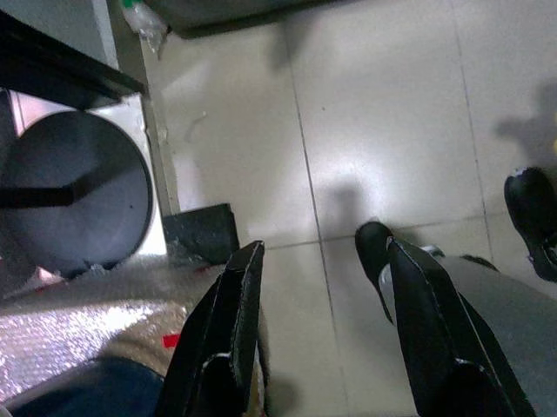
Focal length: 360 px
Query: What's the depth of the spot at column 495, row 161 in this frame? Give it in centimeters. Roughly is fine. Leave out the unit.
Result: 59
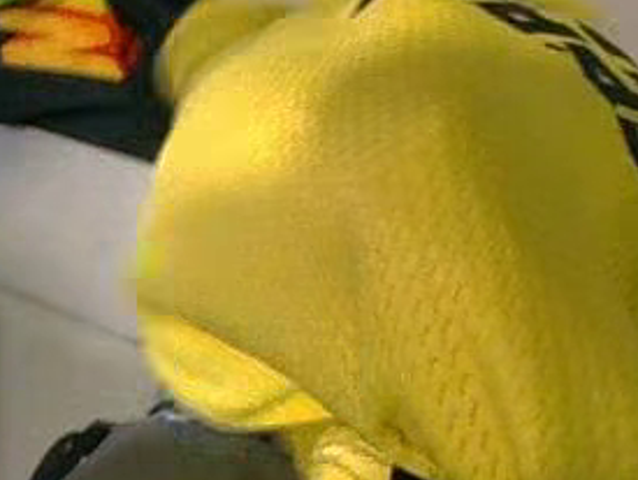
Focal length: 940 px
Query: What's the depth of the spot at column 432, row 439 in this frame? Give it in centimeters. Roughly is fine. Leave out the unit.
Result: 6
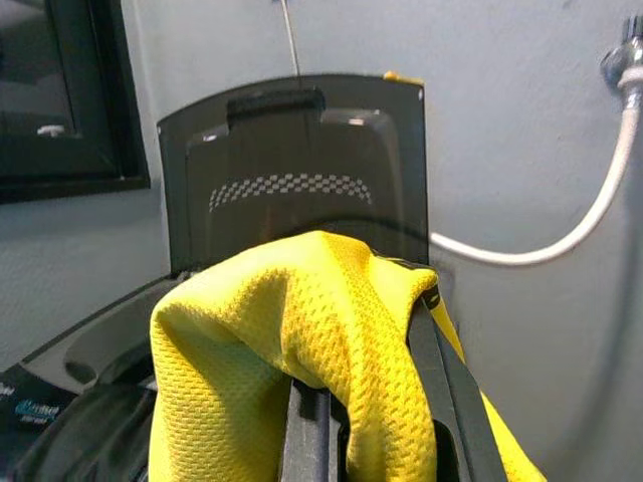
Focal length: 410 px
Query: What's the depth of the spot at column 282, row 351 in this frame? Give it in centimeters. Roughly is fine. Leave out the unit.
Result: 7
